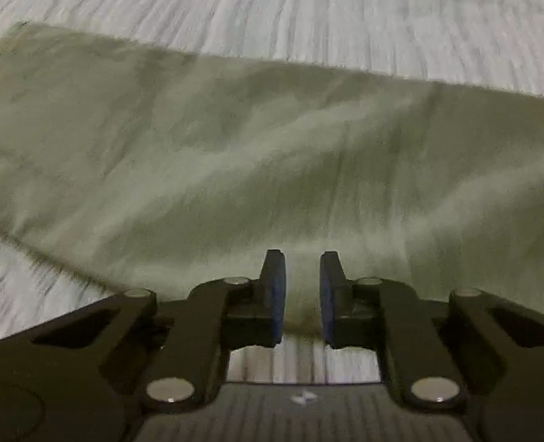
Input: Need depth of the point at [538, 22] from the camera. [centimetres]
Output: 32.2 cm.
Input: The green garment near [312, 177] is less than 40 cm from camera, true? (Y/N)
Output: Y.
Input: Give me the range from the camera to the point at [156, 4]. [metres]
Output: 0.307 m.
